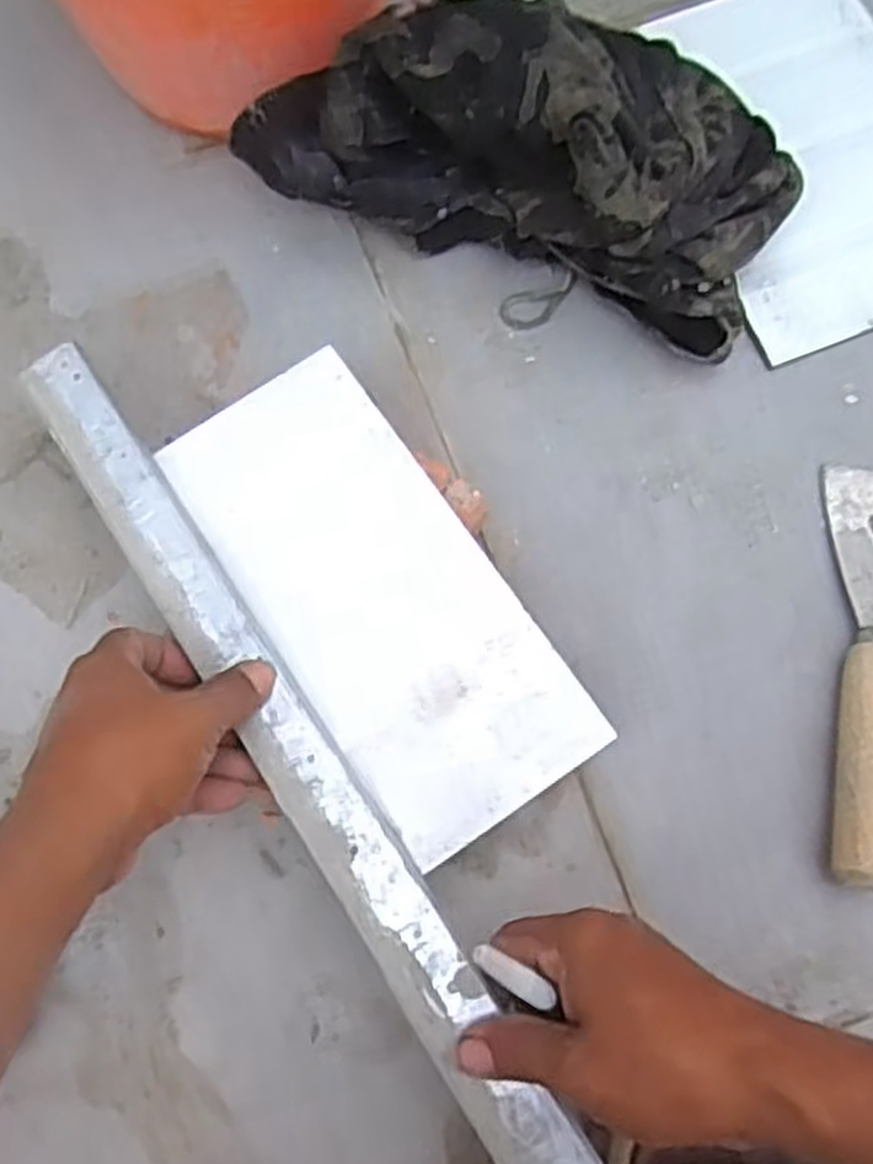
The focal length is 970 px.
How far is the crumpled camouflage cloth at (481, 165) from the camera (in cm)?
54.3
